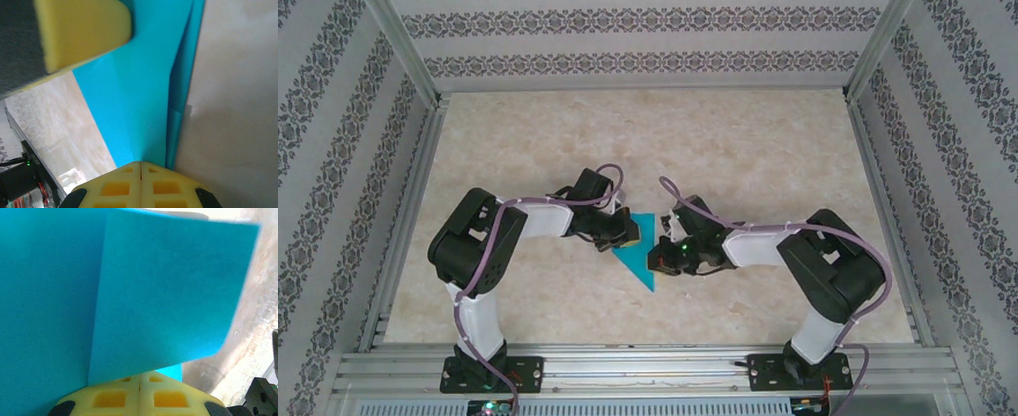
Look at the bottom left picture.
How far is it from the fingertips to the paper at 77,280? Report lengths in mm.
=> The gap is 57 millimetres.
